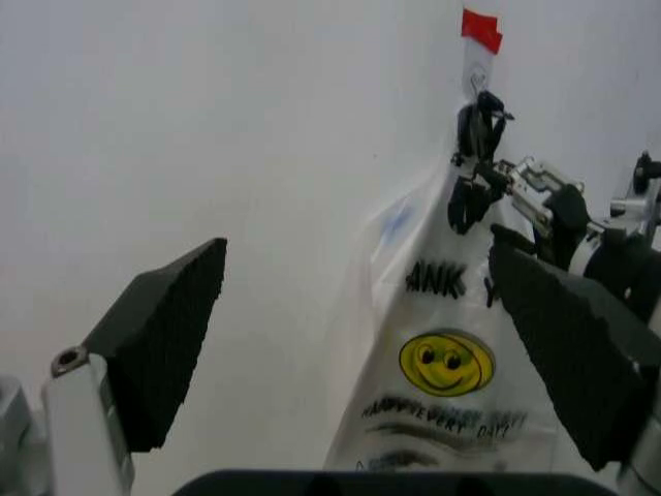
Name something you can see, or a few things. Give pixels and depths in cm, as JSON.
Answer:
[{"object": "garbage bag", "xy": [390, 233], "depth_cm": 41.9}]

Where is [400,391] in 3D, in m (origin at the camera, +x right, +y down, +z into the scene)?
(0.094, 0.139, 0.443)

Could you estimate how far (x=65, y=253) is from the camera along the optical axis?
0.342m

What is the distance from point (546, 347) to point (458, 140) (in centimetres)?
35.6

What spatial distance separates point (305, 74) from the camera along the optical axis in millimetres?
378

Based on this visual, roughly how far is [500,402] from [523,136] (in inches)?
10.59

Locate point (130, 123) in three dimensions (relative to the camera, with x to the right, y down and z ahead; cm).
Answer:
(-20.6, -9.9, 34.3)

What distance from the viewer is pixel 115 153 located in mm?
343

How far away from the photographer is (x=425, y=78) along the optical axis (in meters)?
0.411

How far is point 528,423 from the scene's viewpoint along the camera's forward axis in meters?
0.446

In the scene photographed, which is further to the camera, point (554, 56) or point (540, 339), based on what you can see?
point (554, 56)

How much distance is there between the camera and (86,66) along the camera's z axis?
12.92 inches

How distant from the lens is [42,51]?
31.9 cm

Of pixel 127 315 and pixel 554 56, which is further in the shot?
pixel 554 56

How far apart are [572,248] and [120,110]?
455 millimetres

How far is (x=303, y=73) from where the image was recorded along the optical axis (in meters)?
0.377

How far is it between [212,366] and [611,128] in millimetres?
606

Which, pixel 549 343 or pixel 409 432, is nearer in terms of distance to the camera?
pixel 549 343
